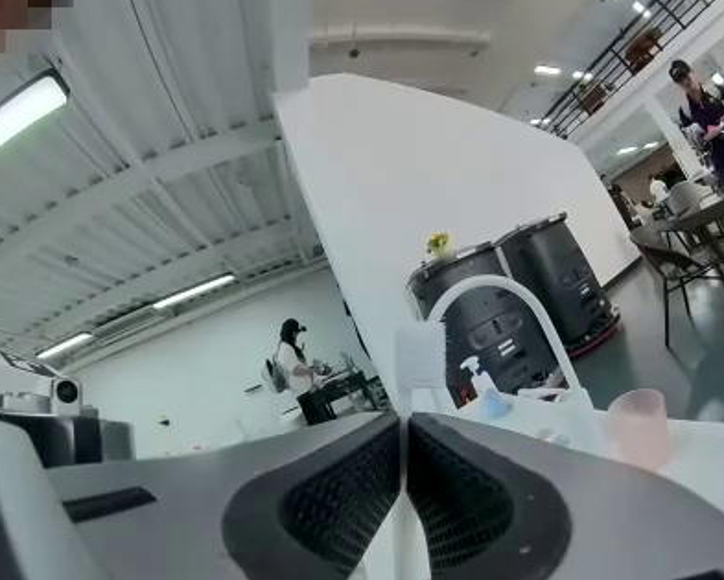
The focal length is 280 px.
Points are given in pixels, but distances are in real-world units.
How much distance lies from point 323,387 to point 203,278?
260.5 centimetres

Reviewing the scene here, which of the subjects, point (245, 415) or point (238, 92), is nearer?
point (238, 92)

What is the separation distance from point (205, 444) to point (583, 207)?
668.7cm

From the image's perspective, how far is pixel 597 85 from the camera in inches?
133.34

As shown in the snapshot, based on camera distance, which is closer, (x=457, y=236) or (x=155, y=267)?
(x=457, y=236)

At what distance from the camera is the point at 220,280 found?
143.43 inches

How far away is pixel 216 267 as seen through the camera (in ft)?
12.20

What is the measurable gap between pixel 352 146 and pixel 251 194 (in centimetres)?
117.8

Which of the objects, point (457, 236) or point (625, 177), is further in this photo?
point (625, 177)

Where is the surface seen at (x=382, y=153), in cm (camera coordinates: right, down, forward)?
(16.4, -126.8, 241.9)

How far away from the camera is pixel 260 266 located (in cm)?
440.0

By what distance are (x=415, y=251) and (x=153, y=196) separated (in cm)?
233.2

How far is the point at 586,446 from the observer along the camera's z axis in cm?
32.3

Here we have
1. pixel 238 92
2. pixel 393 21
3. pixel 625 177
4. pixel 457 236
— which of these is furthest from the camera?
pixel 625 177

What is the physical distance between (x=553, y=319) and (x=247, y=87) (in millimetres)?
2660

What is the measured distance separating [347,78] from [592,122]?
472.1 centimetres

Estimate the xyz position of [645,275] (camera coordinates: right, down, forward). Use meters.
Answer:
(3.091, -0.132, 2.125)

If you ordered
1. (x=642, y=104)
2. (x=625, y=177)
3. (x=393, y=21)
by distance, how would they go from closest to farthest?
(x=642, y=104) < (x=393, y=21) < (x=625, y=177)

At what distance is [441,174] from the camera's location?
243.8 centimetres

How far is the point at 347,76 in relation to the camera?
2.78m

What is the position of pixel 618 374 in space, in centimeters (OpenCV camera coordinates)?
(134.9, 48.1, 109.1)

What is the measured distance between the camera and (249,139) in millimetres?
1895

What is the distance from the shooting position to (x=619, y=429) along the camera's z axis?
0.883ft
